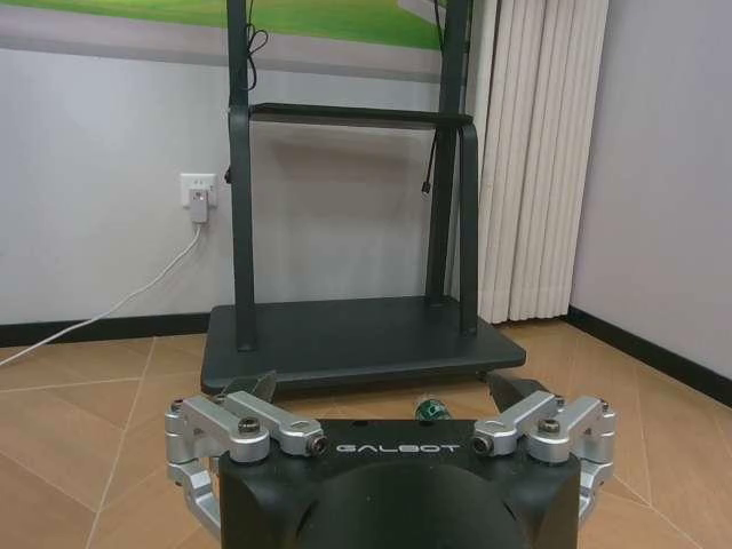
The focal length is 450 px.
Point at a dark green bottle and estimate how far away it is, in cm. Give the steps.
Position in the image: (431, 410)
Edge pixels: (415, 410), (447, 410)
Span in the image = 447 - 415 = 32 px
Real span ≈ 5.8 cm
Depth = focal length * real span / span in the image = 450 * 5.8 / 32 = 81.6 cm
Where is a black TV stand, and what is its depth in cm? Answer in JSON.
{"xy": [355, 339], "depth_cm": 103.5}
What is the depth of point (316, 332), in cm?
106.2
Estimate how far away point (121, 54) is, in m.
1.01
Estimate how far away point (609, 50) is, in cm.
120.8
